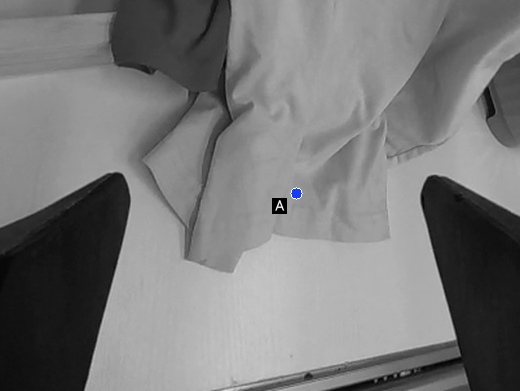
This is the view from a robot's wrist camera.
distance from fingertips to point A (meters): 0.231
